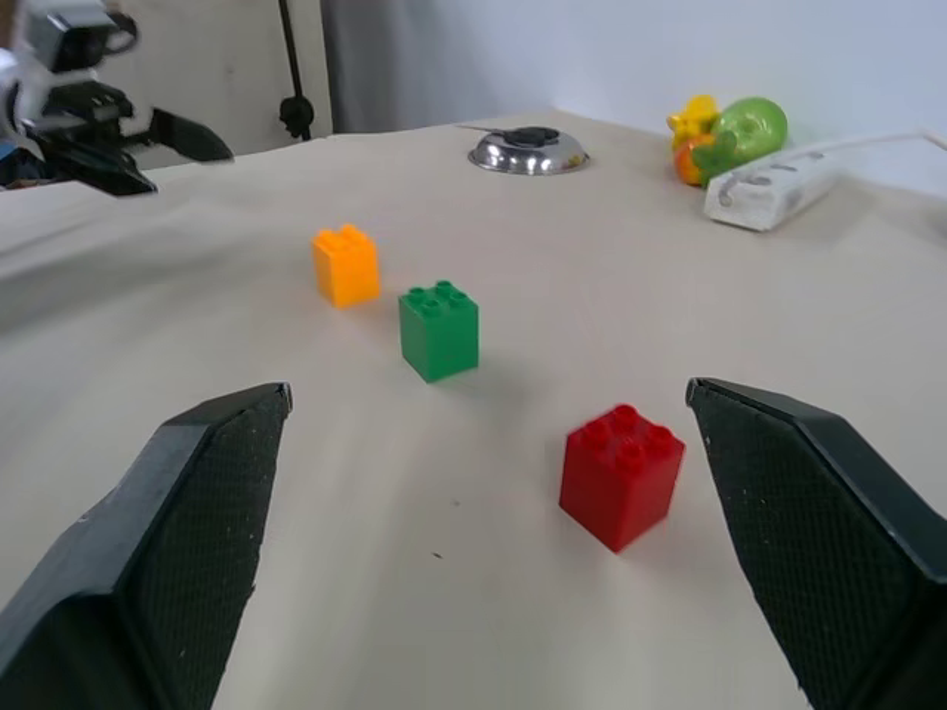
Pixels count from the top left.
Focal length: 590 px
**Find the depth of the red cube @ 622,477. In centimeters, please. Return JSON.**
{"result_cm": 20.5}

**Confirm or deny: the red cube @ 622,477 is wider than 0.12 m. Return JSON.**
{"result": false}

